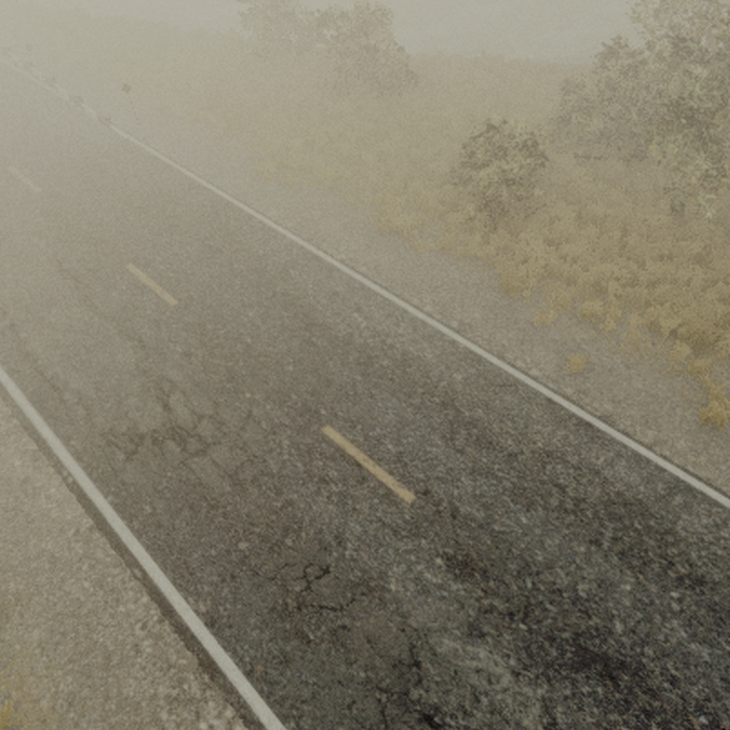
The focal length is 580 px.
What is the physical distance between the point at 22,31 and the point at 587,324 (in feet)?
98.1

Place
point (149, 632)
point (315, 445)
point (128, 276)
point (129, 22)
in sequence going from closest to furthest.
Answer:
point (149, 632), point (315, 445), point (128, 276), point (129, 22)

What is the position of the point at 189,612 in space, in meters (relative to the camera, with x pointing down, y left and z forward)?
(3.71, 2.59, 8.90)

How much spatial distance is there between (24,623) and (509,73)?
2223 cm

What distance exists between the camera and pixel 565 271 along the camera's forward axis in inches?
540

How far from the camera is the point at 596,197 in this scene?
632 inches

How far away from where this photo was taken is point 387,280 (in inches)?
560

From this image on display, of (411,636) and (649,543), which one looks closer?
(411,636)

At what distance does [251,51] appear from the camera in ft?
80.7

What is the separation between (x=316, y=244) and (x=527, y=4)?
77.1ft

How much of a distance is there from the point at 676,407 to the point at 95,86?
79.0 feet

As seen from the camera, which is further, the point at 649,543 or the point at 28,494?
the point at 28,494

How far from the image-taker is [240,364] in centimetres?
1219

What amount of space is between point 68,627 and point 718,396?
39.4 feet

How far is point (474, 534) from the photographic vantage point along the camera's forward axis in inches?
365

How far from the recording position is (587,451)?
1027cm

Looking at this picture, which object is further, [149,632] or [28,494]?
[28,494]

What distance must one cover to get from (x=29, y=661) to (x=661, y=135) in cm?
1571

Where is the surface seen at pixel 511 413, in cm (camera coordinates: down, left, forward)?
(91, -282, 1095)

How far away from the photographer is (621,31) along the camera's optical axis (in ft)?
86.0

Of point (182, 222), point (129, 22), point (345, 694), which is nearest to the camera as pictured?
point (345, 694)

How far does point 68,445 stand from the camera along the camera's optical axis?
1119 cm
